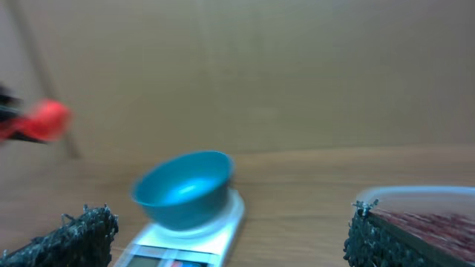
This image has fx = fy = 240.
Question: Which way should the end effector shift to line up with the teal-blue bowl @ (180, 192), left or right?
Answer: Left for the teal-blue bowl @ (180, 192).

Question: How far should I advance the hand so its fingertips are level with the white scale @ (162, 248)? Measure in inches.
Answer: Still 7.3 in.

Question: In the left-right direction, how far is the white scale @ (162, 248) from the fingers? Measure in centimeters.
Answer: It's 11.3 cm to the left.

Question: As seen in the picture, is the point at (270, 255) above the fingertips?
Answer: No.

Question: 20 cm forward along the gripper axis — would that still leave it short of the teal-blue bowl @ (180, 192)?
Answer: yes

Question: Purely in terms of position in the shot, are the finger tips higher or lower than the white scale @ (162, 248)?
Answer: In the shot, the finger tips appear higher than the white scale @ (162, 248).

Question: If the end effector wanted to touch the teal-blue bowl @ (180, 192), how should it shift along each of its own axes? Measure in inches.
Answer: It's 4.2 in to the left, 8.8 in down and 11.8 in forward.

